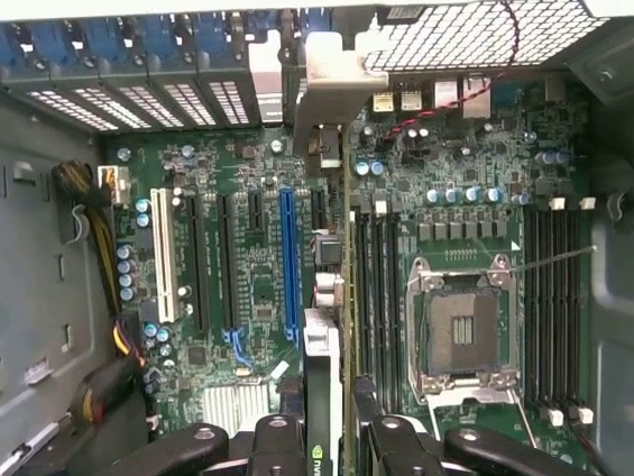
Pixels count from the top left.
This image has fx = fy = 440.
Operator: the depth at the gpu located at [320, 423]? I need it in centimetres.
Robot: 13.5
Operator: The point at [420, 195]: more than 40cm from the lens or not? True or false?
Robot: False.
Operator: Is the motherboard located at [257, 284] more distant from the camera than 20cm? True or false?
Robot: True.
Operator: Which is further into the scene, the processor socket located at [462, 329] or the point at [25, 429]?
Robot: processor socket located at [462, 329]
Operator: please estimate depth for the point at [613, 473]
I need it in centimetres.
Robot: 29.7
Operator: please estimate depth for the point at [581, 134]
I need it in centimetres.
Robot: 30.7
